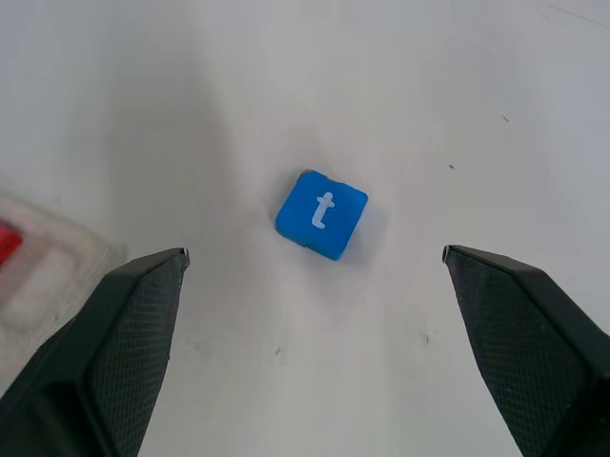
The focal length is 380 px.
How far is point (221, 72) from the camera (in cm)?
21.4
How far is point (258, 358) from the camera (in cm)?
15.4
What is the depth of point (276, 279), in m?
0.167
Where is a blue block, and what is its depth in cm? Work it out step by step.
Pixel: (320, 213)
Opposite edges: (288, 197), (354, 229)
Size in the image = sqrt((354 - 288)**2 + (229 - 197)**2) = 73 px
Actual size ~ 3.5 cm
Distance from the camera = focal length * actual size / size in the image = 380 * 3.5 / 73 = 18.2 cm
